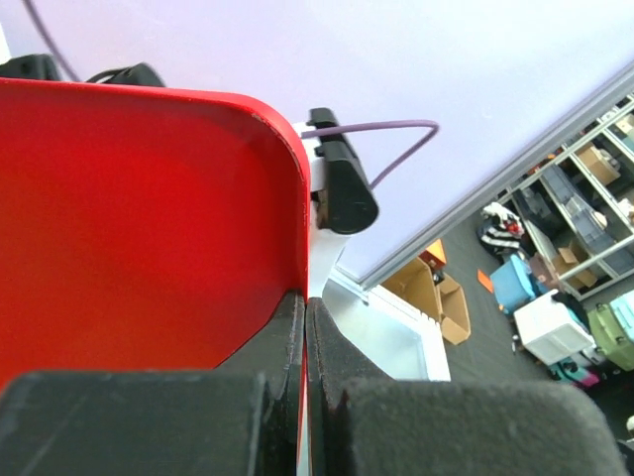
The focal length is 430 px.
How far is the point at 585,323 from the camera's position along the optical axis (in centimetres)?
398.6

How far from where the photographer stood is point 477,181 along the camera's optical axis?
2.991 feet

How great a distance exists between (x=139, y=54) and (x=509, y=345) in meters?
3.818

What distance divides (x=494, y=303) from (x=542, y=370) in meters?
0.704

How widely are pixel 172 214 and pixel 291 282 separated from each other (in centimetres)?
4.4

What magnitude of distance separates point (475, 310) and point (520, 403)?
158.08 inches

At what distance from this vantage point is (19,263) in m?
0.144

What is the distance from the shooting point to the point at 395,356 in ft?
3.499

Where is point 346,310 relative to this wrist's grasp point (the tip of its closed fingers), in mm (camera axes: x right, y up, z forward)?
(74, -156, 888)

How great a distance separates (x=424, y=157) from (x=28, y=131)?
83.0cm

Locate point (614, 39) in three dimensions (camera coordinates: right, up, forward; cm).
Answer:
(50.4, 33.7, 73.3)

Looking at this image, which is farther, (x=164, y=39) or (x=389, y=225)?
(x=389, y=225)

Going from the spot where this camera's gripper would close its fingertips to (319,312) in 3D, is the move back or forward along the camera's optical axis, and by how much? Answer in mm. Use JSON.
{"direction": "back", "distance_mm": 36}

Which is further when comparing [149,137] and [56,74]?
[56,74]

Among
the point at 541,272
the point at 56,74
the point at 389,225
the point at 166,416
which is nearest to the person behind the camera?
the point at 166,416

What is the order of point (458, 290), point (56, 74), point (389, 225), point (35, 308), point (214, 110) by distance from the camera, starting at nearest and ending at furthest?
point (214, 110)
point (35, 308)
point (56, 74)
point (389, 225)
point (458, 290)

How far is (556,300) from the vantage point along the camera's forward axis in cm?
387.0

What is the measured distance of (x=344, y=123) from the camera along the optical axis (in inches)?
32.98

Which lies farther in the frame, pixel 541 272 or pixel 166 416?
pixel 541 272

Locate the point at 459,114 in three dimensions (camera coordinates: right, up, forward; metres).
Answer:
(0.271, 0.235, 0.824)

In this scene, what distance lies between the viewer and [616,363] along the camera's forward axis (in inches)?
150.43

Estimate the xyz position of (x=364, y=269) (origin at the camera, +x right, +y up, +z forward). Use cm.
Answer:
(11.6, -7.8, 107.2)

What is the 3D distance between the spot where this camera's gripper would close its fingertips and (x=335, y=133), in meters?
0.352

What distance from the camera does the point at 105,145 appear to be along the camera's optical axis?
122 millimetres

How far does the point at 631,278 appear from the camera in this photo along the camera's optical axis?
13.833 ft

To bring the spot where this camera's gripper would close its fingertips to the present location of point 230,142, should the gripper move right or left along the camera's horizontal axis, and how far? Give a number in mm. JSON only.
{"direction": "left", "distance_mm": 20}

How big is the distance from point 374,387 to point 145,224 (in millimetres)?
118
